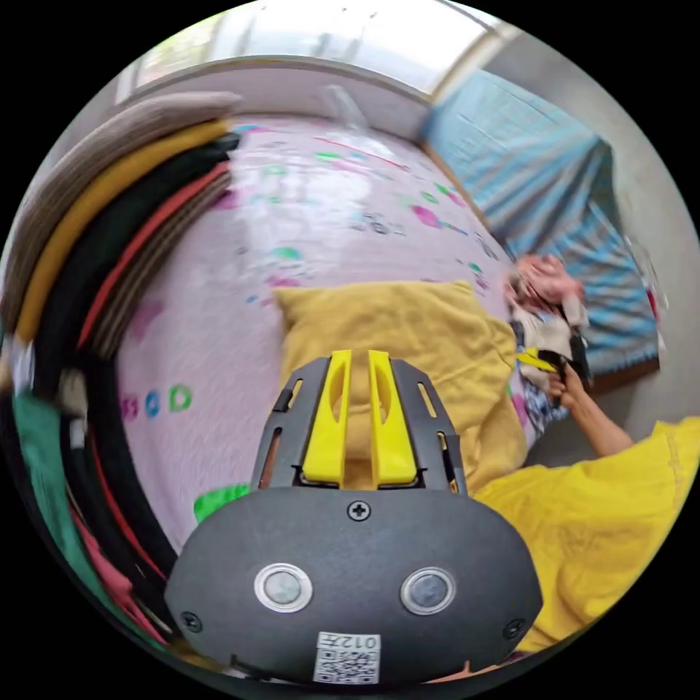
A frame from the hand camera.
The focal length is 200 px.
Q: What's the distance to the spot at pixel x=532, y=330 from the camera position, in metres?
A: About 0.664 m.
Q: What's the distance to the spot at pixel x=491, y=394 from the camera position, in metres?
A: About 0.436 m.
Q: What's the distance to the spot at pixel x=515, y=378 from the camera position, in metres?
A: About 0.655 m.
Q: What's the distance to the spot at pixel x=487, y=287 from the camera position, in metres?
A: About 0.779 m.
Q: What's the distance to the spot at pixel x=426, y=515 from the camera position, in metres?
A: About 0.045 m.
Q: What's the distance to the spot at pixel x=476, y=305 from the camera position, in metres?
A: About 0.515 m.
